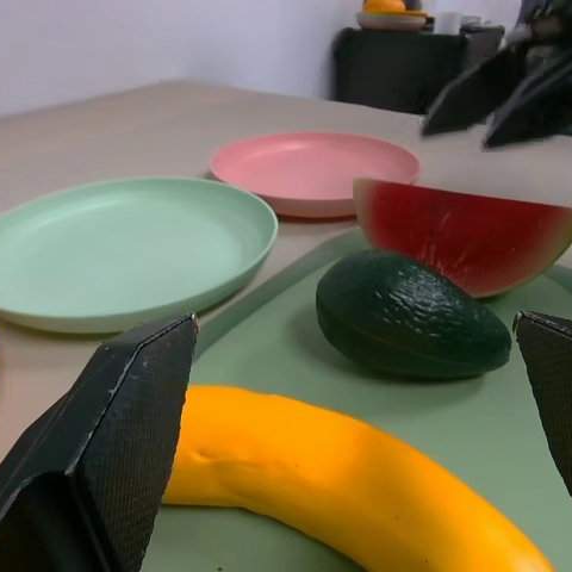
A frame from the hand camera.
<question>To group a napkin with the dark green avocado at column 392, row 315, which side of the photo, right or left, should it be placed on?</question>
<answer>right</answer>
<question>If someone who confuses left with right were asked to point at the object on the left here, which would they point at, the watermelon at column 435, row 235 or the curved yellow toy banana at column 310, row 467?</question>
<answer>the watermelon</answer>
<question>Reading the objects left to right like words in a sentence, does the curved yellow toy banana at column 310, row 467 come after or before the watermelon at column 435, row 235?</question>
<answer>before</answer>
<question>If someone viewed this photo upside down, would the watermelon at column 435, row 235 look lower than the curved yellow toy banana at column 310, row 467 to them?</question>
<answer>yes</answer>
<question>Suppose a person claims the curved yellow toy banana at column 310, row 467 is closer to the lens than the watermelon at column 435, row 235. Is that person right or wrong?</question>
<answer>right</answer>
